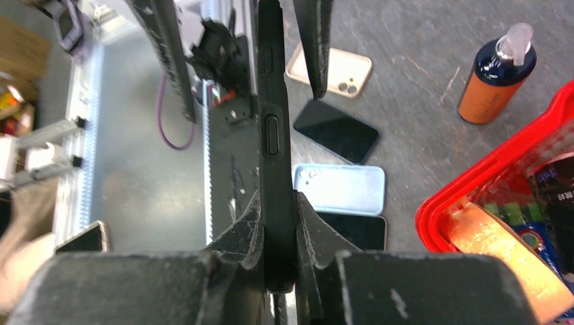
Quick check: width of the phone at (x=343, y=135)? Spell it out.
three inches

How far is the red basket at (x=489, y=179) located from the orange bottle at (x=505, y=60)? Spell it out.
six inches

